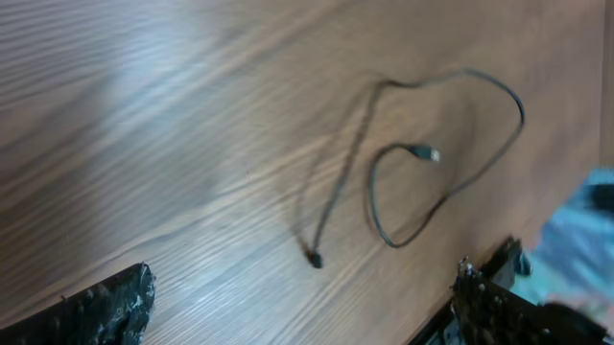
Distance from camera: which is greater, the spot at pixel 468,78 or the spot at pixel 222,121?
Answer:
The spot at pixel 468,78.
Distance from camera: which is greater, the spot at pixel 261,43 or the spot at pixel 465,247?
Answer:
The spot at pixel 465,247.
Distance from camera: which is greater, the spot at pixel 582,185 or the spot at pixel 197,276?
Answer:
The spot at pixel 582,185.
If I'm looking through this camera, how far away is the spot at pixel 29,46, in centimetres?
Answer:
Approx. 19.7 cm.
